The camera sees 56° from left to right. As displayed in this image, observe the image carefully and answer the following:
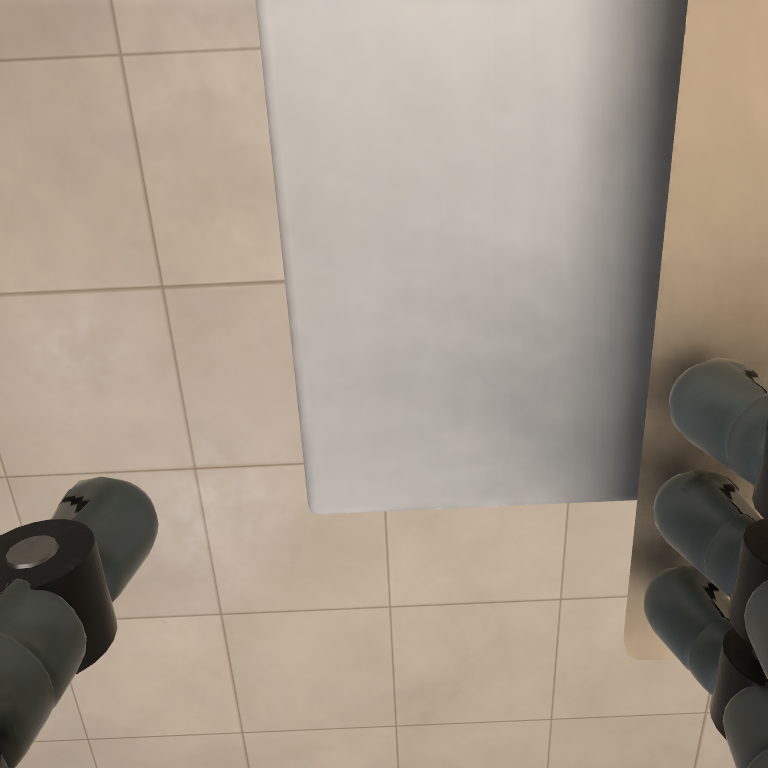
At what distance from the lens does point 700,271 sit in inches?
4.31

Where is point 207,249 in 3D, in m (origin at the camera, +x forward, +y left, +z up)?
(1.001, 0.244, 0.186)

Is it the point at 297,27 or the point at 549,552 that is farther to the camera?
the point at 549,552

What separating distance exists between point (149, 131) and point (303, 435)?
91.0 centimetres

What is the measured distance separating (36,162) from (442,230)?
0.985 meters

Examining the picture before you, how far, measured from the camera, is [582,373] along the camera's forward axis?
0.133 meters

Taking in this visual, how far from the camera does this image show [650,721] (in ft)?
4.618

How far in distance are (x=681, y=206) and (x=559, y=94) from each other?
26mm

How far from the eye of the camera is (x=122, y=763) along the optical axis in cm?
143.5

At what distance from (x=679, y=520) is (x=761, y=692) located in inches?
0.98

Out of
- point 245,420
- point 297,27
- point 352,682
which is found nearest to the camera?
point 297,27

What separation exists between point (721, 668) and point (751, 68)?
0.278 ft

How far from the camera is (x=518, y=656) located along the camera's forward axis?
4.364 ft

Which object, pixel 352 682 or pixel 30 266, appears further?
pixel 352 682

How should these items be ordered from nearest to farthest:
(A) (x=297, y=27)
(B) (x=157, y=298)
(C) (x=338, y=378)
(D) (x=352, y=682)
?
(A) (x=297, y=27), (C) (x=338, y=378), (B) (x=157, y=298), (D) (x=352, y=682)

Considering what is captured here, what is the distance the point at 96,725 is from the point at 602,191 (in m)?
1.559

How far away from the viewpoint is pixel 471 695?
137.0cm

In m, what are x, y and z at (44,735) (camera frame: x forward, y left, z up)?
(1.399, 0.657, -0.680)

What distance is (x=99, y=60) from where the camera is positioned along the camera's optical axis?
0.898 meters

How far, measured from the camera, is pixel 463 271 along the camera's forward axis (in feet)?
0.409

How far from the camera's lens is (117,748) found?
1.417m

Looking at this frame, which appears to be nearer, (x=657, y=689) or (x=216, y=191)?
(x=216, y=191)

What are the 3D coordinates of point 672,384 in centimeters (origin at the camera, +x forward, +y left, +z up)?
(11.8, -4.7, 0.0)
